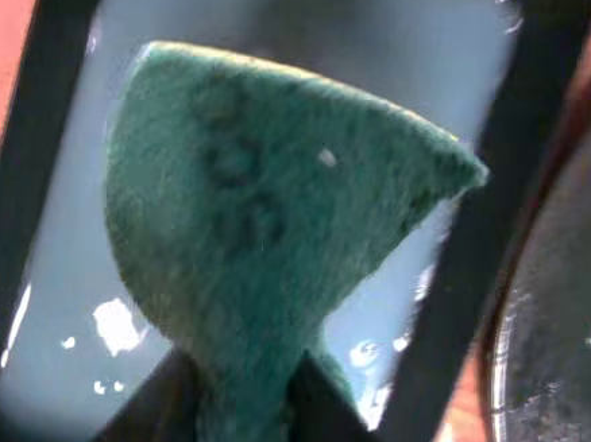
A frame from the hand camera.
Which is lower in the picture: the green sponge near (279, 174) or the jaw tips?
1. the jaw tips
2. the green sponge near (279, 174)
1. the jaw tips
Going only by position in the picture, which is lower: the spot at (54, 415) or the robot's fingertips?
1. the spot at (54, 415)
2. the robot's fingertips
1. the spot at (54, 415)
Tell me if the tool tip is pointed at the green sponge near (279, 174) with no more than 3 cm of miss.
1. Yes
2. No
2. No
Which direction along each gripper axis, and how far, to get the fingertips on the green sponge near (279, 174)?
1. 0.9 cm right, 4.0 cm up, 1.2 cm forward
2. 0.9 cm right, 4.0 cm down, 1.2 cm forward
1. 0.9 cm right, 4.0 cm up, 1.2 cm forward
